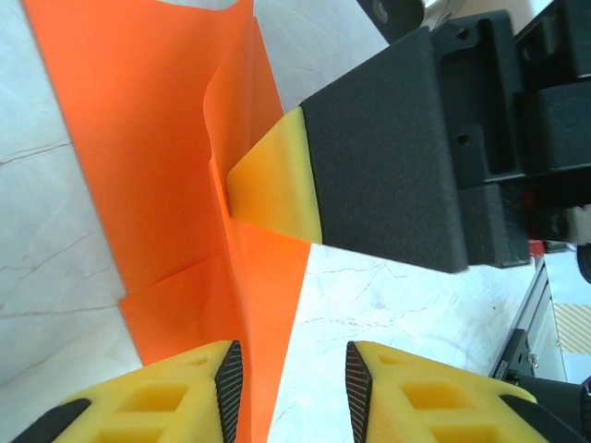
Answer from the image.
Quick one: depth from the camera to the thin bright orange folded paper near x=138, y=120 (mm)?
124
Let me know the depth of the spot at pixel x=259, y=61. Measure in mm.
169
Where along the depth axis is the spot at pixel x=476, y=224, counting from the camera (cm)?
9
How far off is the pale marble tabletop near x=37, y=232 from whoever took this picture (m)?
0.10
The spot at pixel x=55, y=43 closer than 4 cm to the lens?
nope
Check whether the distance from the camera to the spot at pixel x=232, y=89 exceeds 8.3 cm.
yep
